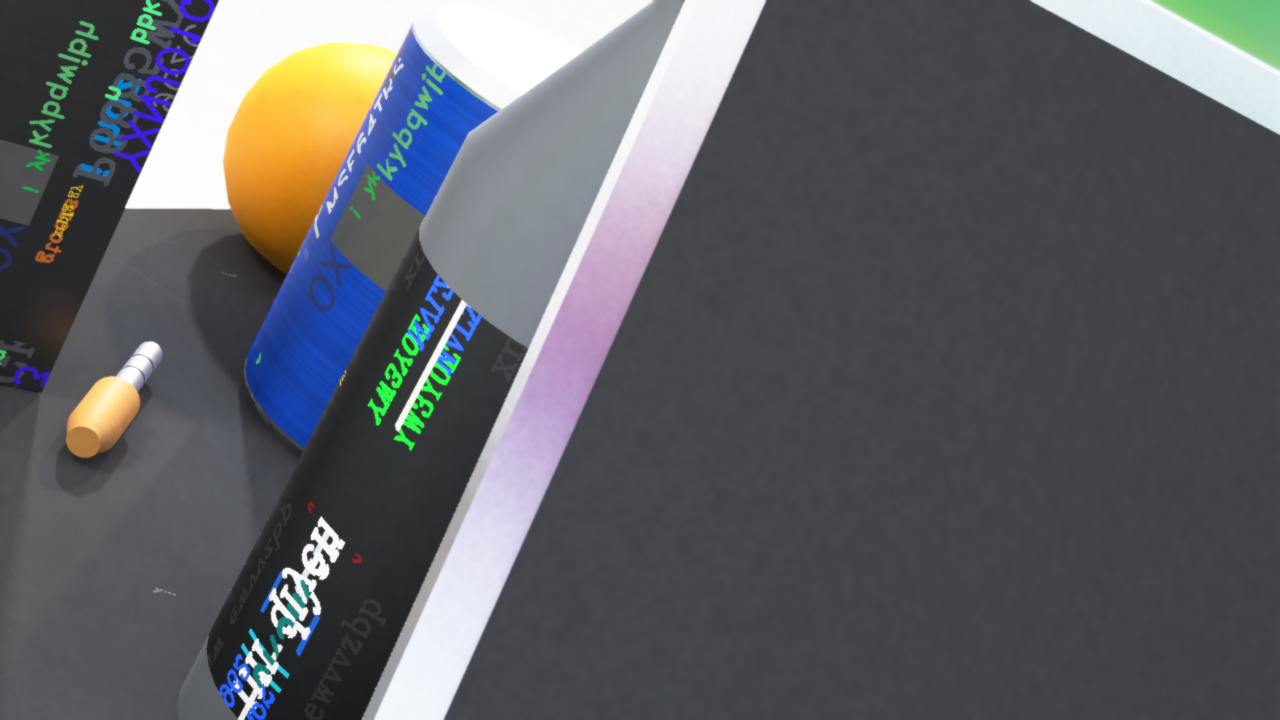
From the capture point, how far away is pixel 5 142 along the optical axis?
0.426 meters

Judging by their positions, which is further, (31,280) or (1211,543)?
(31,280)

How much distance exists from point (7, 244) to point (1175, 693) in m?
0.269

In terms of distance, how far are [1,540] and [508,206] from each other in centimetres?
14.7

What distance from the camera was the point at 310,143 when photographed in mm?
548

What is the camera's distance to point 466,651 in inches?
11.05

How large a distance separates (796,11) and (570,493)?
7.6cm

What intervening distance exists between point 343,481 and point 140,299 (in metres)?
0.194

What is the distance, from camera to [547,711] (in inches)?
11.17

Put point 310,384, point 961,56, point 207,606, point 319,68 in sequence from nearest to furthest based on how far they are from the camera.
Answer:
1. point 961,56
2. point 207,606
3. point 310,384
4. point 319,68

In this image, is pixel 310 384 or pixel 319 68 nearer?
pixel 310 384

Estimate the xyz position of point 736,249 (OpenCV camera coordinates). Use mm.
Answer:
(14, -16, 285)

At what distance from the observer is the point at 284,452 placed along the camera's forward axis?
49.7 cm

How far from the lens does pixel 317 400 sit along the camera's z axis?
19.27 inches

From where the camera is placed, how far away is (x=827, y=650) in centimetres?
29.3

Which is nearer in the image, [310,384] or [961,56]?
[961,56]

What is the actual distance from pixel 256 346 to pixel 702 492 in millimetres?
249

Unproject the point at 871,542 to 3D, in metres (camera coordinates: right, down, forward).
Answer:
(0.034, 0.027, 0.293)

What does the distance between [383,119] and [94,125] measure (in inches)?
2.89

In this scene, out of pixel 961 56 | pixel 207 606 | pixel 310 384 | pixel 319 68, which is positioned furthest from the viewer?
pixel 319 68

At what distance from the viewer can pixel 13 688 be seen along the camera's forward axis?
14.65 inches

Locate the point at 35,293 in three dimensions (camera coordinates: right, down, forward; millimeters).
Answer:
(-136, -15, 449)

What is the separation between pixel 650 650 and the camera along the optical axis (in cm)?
28.7
